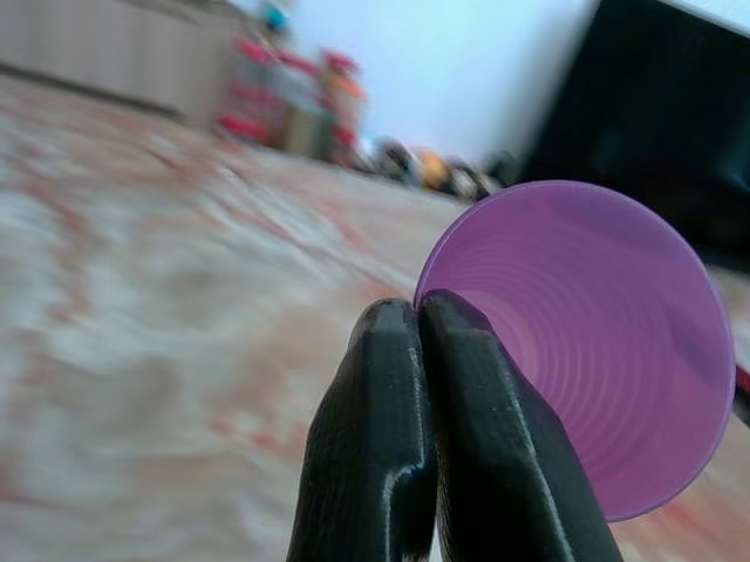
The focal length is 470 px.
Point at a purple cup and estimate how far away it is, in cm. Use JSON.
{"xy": [600, 301], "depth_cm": 13.1}
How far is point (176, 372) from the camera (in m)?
0.28
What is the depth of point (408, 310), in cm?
8.7
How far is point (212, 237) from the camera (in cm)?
44.5
